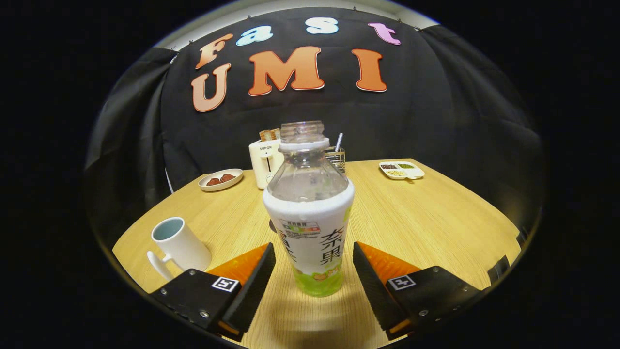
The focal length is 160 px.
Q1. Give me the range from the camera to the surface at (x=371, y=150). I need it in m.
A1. It's roughly 0.696 metres from the lens.

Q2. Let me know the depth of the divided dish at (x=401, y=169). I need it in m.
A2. About 0.498 metres.

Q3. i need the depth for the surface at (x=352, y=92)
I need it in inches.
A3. It's about 23.0 inches away.

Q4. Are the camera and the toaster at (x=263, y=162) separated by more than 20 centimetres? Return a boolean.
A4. true

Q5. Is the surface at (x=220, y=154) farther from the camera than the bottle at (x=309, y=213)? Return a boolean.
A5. true

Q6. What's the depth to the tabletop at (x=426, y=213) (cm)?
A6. Maybe 26.9 centimetres.

